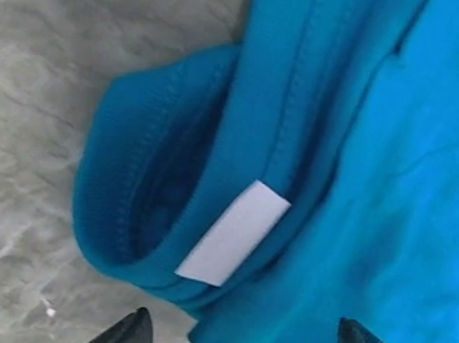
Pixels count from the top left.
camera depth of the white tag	0.134 m
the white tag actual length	0.028 m
